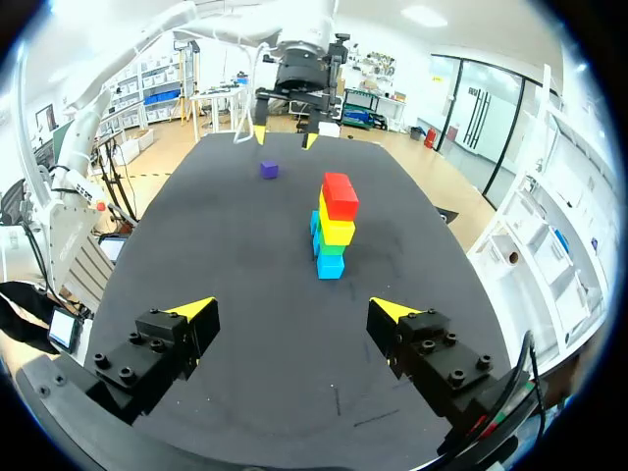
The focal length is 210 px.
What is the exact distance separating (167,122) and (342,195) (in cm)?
469.1

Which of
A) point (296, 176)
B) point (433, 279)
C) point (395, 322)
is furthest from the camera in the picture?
point (296, 176)

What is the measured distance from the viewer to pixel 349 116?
11.733 feet

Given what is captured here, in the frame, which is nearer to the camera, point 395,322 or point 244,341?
point 395,322

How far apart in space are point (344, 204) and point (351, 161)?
0.41 m

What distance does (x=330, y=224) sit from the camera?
23.8 cm

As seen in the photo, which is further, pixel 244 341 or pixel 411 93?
pixel 411 93

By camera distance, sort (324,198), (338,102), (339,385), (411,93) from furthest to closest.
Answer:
(411,93)
(338,102)
(324,198)
(339,385)

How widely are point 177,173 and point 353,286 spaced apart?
48.2 centimetres

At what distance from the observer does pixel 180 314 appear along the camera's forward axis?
72mm

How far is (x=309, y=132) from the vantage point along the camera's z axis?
0.37 metres

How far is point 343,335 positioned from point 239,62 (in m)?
4.40

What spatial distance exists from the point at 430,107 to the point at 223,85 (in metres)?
4.43

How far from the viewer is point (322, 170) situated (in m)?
0.51

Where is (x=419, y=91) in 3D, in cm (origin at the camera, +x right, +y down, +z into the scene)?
(271.4, -313.8, 340.3)

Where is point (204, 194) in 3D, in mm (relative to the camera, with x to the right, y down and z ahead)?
(-200, -70, 395)

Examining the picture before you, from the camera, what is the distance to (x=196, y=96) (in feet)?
5.37

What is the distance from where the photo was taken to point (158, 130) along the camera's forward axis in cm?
286.1

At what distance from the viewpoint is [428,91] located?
3363mm

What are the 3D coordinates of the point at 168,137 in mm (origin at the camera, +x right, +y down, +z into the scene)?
(-2104, -1441, 2572)

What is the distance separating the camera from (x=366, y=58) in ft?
9.80

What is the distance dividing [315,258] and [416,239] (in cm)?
21.4
